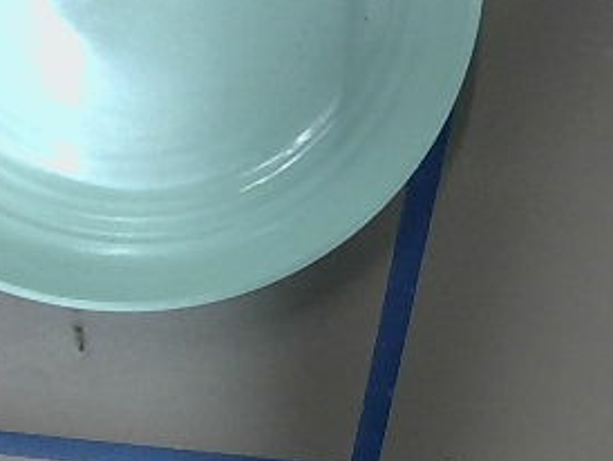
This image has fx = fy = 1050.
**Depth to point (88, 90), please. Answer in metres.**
~0.304m.

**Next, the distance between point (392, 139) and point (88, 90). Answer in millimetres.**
~88mm.

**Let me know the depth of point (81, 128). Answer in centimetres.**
~30.8cm.

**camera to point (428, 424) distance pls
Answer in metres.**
~0.357m.

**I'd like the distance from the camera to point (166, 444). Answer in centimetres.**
~36.0cm.

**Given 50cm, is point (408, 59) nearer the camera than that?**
Yes.

